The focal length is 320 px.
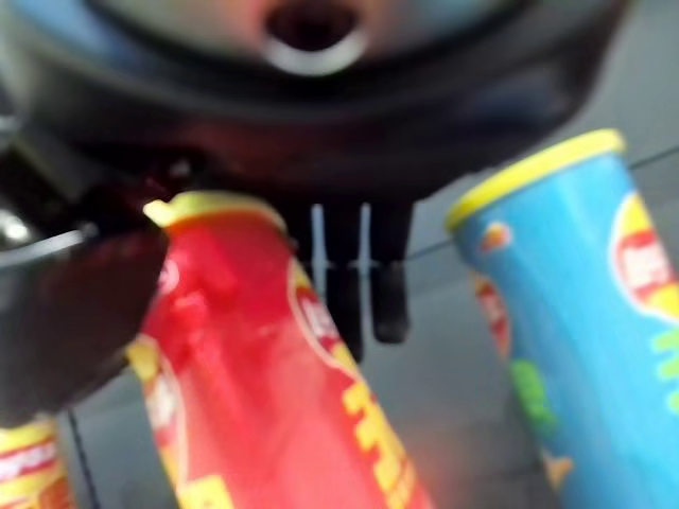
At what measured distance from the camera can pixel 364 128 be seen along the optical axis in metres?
0.052

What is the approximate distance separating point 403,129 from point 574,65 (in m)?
0.024

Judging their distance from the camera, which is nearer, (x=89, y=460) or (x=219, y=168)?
(x=219, y=168)

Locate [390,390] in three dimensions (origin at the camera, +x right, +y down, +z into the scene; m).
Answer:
(0.050, 0.116, 0.297)

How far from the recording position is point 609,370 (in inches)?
4.27

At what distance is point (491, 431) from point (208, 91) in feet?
1.020

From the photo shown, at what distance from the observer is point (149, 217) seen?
72 millimetres

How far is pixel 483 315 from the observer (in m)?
0.273

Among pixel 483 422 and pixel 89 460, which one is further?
pixel 89 460

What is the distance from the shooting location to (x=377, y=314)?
0.132 m

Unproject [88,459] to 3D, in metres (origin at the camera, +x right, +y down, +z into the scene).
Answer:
(-0.339, 0.266, 0.438)

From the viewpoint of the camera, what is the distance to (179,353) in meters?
0.080

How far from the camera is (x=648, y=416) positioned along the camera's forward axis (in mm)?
103

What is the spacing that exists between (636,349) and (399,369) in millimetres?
205

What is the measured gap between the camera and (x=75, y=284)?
64 millimetres

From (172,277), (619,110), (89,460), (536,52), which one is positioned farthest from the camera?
(89,460)

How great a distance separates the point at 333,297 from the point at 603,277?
0.325ft
